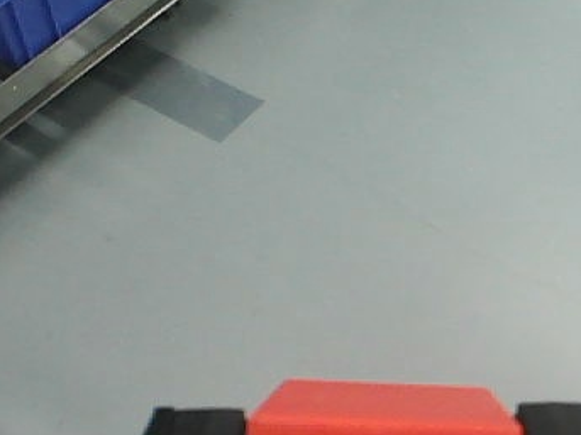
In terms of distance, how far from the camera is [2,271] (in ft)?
4.699

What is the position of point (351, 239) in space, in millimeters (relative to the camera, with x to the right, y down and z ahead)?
(105, 38, 1433)

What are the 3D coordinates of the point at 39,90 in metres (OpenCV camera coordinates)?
(-0.452, -0.231, 1.601)

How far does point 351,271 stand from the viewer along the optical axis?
1399 millimetres

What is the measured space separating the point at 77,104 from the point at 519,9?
96.2 cm

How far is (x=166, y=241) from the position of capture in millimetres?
1459

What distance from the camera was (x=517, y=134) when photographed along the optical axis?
5.149ft

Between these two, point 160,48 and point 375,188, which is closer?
point 375,188

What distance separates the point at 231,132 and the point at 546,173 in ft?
1.970

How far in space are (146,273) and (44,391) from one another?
24.1 cm

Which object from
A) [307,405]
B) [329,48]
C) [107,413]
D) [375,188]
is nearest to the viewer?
[307,405]

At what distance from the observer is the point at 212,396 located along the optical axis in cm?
130.9

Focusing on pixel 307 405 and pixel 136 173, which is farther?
pixel 136 173

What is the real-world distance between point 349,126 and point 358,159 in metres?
0.095

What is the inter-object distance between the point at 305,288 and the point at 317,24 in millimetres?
687

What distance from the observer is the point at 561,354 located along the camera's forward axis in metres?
1.303

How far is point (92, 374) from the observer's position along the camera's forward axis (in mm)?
1317

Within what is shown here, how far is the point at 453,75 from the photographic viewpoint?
5.598ft

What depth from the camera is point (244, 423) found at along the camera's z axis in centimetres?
11.4

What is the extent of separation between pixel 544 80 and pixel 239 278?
29.42 inches

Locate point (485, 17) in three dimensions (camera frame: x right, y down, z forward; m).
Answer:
(0.420, -0.432, 1.789)

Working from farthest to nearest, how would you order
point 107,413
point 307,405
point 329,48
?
point 329,48 → point 107,413 → point 307,405
